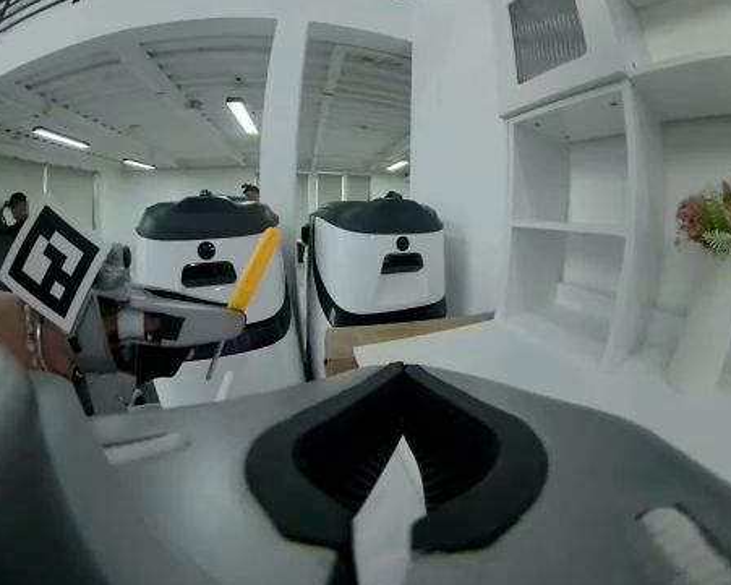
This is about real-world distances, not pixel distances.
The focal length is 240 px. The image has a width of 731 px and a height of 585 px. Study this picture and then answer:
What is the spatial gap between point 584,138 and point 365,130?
3.873 m

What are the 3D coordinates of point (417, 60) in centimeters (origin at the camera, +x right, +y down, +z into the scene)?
(28.9, -150.3, 114.5)

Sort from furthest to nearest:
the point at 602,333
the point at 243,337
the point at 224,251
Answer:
the point at 243,337, the point at 224,251, the point at 602,333

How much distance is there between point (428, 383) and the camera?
9.4 cm

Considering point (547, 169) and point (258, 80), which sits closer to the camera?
point (547, 169)

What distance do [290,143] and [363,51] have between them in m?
1.063

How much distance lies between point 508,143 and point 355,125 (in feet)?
12.034

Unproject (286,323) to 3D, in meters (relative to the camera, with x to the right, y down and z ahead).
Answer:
(-0.296, 0.118, 0.926)

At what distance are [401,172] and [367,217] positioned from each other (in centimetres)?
446.7

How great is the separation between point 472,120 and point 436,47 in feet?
2.123

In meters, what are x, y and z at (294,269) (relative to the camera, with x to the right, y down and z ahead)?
(-0.421, -0.126, 1.441)

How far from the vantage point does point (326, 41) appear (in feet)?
3.979

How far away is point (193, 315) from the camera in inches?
7.20

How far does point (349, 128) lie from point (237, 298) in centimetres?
411.4

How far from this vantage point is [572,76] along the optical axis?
0.732 feet

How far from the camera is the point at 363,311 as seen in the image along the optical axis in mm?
861

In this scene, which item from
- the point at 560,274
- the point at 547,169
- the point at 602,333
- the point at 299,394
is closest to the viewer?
the point at 299,394

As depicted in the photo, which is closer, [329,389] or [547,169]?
[329,389]

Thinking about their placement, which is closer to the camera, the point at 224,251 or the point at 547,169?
the point at 547,169

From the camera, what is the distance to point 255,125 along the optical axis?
8.834 ft

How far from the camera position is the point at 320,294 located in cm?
95.3

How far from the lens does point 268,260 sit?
0.775 ft

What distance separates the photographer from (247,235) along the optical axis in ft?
2.435
